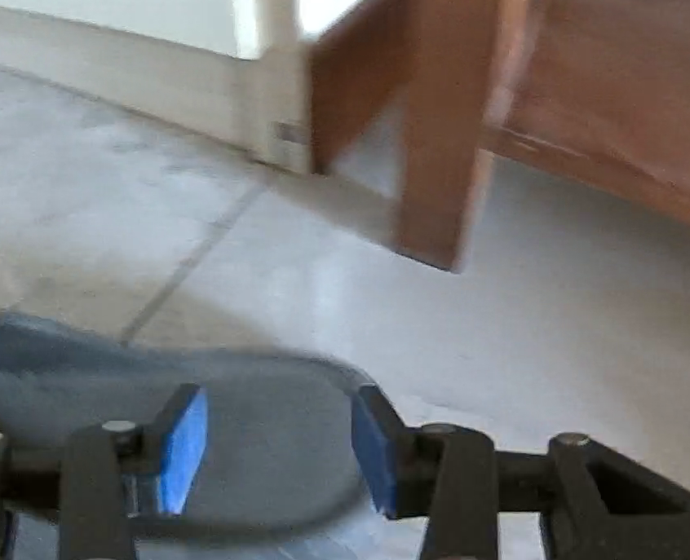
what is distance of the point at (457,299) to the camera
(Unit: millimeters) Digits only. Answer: 299
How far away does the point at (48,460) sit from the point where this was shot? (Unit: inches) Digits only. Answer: 3.2
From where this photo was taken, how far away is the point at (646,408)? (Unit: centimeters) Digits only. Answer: 26.3
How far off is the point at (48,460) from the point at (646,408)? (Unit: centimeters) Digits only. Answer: 26.5
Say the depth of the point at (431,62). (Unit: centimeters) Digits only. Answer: 21.6
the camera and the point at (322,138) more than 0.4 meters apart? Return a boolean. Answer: False
